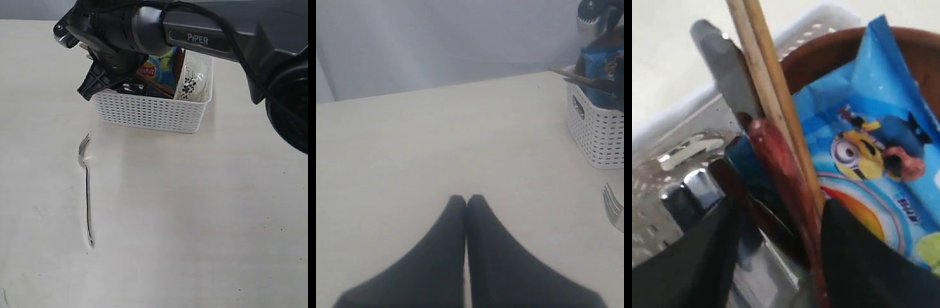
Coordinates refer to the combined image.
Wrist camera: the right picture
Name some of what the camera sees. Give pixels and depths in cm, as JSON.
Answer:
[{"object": "spoon", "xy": [773, 155], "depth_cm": 9.9}]

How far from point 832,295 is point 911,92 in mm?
71

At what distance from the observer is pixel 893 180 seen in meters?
0.12

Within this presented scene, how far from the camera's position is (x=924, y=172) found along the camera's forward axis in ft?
0.37

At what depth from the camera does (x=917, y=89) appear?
10.6cm

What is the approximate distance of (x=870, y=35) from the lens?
106 mm

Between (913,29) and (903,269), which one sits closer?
(903,269)

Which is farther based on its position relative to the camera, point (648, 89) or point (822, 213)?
point (648, 89)

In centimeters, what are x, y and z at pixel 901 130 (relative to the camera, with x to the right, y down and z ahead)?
(3.9, -0.8, 11.0)

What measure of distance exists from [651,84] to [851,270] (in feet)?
0.51

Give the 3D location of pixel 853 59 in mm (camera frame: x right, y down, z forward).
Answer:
(26, -37, 123)

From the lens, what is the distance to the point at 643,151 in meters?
0.18

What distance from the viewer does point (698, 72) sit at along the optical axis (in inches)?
7.63

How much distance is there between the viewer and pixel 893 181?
12.1cm

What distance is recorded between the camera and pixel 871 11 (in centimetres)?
26.0

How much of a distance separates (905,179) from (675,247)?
8.1 centimetres

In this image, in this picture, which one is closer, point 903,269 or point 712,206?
point 903,269

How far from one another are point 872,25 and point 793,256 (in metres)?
0.09
